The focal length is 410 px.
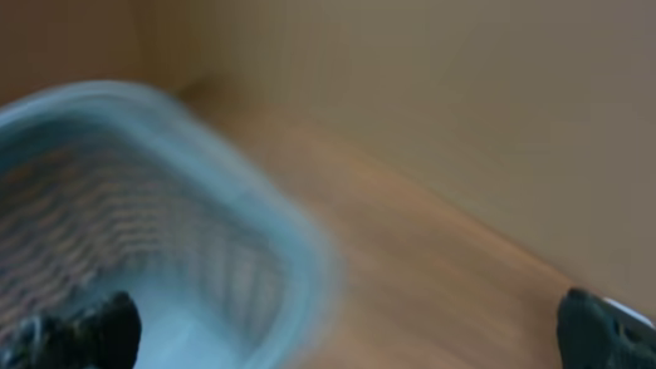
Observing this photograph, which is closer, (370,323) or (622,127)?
(622,127)

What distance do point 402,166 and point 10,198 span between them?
1.735ft

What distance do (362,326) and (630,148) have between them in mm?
411

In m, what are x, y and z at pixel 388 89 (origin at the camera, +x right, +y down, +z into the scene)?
(0.094, -0.145, 0.615)

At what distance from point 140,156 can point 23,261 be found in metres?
0.17

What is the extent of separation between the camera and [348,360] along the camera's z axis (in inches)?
21.12

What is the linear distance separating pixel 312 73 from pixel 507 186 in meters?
0.36

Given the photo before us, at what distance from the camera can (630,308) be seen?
626mm

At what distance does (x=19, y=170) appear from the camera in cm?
35.6

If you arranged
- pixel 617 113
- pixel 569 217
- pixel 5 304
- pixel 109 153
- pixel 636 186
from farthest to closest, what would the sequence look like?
1. pixel 569 217
2. pixel 636 186
3. pixel 617 113
4. pixel 5 304
5. pixel 109 153

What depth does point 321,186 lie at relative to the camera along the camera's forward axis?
709 millimetres

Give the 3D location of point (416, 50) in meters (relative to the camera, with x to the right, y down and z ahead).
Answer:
(0.122, -0.184, 0.547)

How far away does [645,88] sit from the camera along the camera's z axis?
0.42 m

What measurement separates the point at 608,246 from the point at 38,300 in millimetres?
732

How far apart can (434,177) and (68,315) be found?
540 millimetres

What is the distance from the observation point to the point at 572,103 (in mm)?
477

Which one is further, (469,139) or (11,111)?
(469,139)

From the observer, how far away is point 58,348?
7.6 cm

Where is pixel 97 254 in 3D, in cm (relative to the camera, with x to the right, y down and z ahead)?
(-26.2, 7.9, 48.2)

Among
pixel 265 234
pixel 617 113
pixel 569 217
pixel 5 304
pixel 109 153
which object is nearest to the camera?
pixel 265 234

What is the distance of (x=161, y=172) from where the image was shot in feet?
1.19

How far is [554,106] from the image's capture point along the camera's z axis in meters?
0.49

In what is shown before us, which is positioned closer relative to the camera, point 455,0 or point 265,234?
point 265,234
